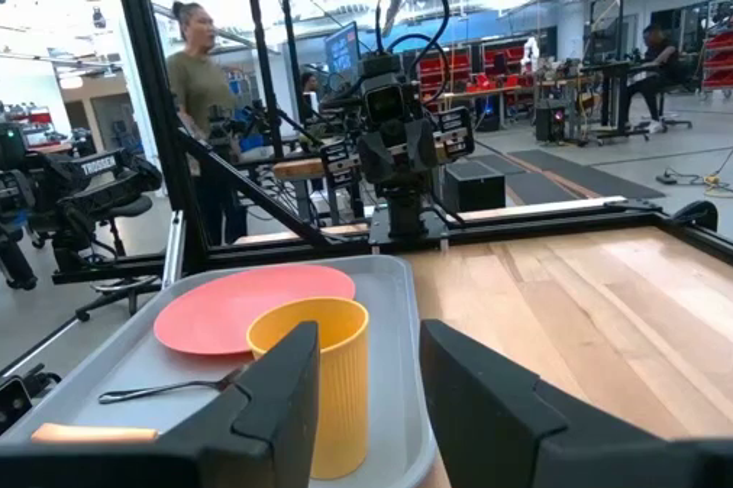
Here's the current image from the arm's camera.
**remaining gripper advance to the orange-yellow cup in millimeters? Reply in plain English.**
The forward distance from the fingertips along the tool axis to the orange-yellow cup is 200 millimeters.

**How much do the fingers need to go left or right to get in line with the orange-yellow cup in millimeters? Reply in plain English.**
For the fingers to line up with the orange-yellow cup, the hand should shift 7 millimeters to the left.

